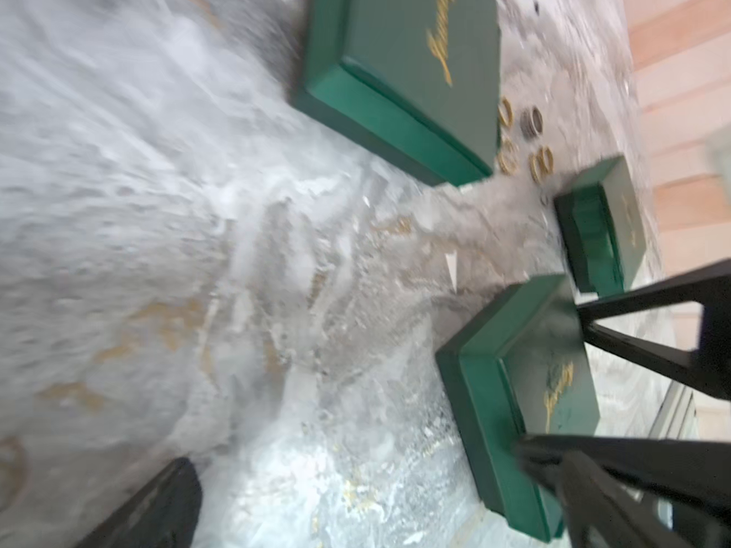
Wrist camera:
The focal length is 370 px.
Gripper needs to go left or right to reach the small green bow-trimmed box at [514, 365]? Right.
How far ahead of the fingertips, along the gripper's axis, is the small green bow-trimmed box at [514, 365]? 0.053 meters.
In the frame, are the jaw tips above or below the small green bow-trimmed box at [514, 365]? Below.
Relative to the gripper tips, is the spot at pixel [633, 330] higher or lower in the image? Higher.
